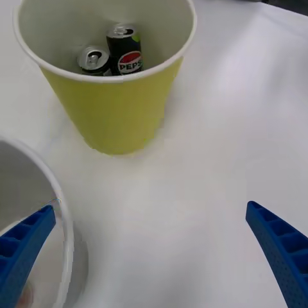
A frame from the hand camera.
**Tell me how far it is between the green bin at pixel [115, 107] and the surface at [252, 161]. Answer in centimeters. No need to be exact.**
Roughly 29 cm.

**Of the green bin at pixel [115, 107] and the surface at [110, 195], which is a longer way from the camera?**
The surface at [110, 195] is the farther one.

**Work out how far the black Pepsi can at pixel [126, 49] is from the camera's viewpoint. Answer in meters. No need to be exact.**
About 0.36 m from the camera.

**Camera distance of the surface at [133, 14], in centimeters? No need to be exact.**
Estimated at 37 cm.

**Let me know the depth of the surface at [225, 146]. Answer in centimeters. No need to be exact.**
Roughly 48 cm.

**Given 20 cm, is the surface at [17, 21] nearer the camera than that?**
Nope

